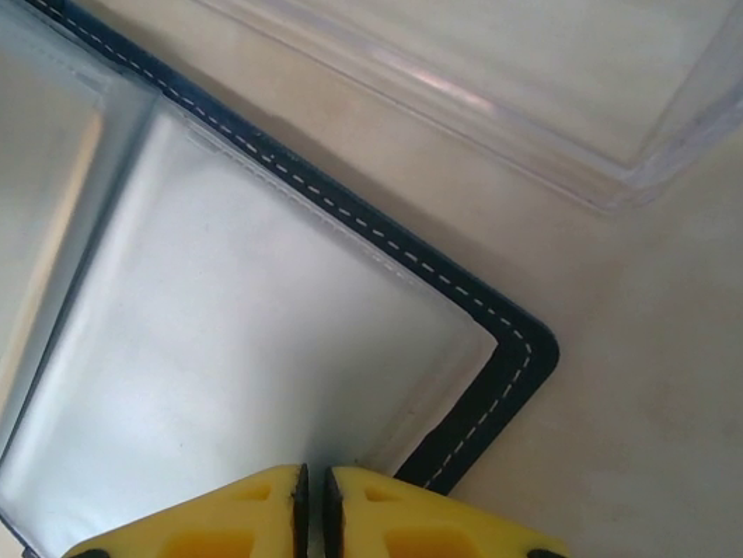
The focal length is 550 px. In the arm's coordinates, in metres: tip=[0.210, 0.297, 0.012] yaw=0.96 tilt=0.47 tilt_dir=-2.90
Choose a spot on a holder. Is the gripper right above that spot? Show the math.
Holder: at (233, 348)
Going straight down, the gripper lands at: (324, 487)
Gap right in the picture ≈ -0.017 m
Gap up in the picture ≈ 0.023 m
Picture right, in the arm's axes = (cos(yaw), sin(yaw)) = (cos(0.96), sin(0.96)) = (0.574, 0.819)
Picture up, in the arm's axes = (-sin(yaw), cos(yaw)) = (-0.819, 0.574)
Move = gap right * picture right + gap up * picture up = -0.017 * (0.574, 0.819) + 0.023 * (-0.819, 0.574) = (-0.029, -0.001) m
Target = tip + move = (0.210, 0.297) + (-0.029, -0.001) = (0.181, 0.296) m
Distance to move = sqrt((-0.029)^2 + (-0.001)^2) = 0.029 m
Lined up (within 0.02 m)? 0.029 >= 0.02, so no
